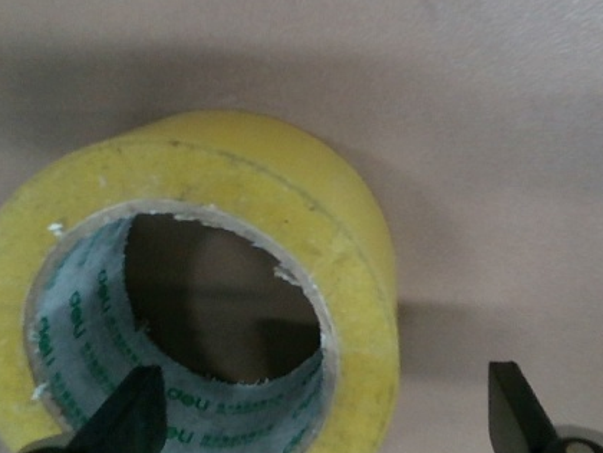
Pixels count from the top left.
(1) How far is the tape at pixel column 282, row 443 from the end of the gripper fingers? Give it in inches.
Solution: 0.9 in
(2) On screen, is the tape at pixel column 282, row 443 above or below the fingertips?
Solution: below
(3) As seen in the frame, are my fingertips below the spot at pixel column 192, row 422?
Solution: no
